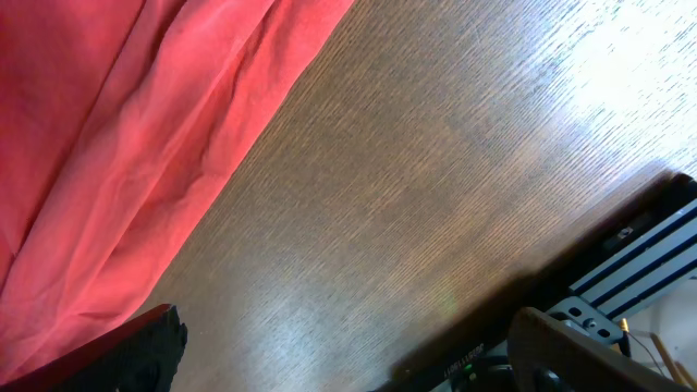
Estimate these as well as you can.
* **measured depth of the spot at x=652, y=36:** 192 millimetres
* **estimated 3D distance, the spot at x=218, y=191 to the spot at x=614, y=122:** 252 millimetres
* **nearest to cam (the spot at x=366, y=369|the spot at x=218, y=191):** the spot at x=218, y=191
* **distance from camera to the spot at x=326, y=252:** 263 millimetres
